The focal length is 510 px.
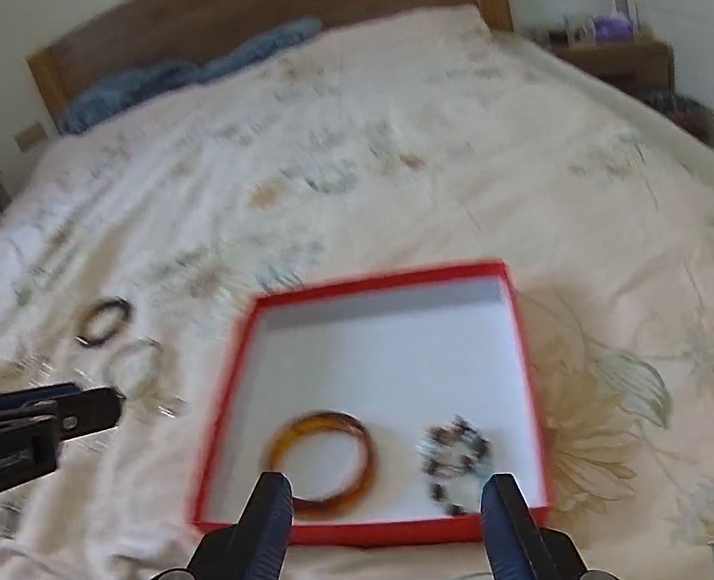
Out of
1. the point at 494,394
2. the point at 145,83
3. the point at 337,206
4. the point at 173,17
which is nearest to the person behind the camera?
the point at 494,394

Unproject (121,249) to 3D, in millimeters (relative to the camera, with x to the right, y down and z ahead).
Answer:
(-353, -69, 713)

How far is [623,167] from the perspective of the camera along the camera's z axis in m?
0.491

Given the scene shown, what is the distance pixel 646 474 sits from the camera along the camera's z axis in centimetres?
24.1

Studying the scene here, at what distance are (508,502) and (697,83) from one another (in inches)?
71.57

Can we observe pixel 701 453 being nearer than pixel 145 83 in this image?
Yes

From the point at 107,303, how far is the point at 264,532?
58.1 centimetres

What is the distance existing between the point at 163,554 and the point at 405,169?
0.512 meters

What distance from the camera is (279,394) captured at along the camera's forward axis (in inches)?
14.95

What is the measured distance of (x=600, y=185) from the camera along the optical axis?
470 millimetres

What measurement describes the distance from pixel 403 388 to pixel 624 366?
0.155m

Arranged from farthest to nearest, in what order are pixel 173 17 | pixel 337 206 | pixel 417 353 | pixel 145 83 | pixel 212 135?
pixel 173 17 > pixel 145 83 > pixel 212 135 > pixel 337 206 > pixel 417 353

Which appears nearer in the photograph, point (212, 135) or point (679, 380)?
point (679, 380)

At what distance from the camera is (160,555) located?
28.4 cm

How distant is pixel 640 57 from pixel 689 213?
56.89 inches

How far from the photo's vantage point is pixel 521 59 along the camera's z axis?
112.9 cm

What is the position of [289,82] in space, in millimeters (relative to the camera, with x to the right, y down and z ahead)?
(-182, -555, 1279)

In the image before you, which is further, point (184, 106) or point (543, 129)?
point (184, 106)

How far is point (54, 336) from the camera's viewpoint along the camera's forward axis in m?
0.560

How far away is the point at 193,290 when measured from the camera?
537 mm

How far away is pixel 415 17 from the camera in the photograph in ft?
4.580

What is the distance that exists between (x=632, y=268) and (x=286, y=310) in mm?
285

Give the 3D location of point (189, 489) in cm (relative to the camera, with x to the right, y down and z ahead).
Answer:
(-12.1, 13.9, 33.1)
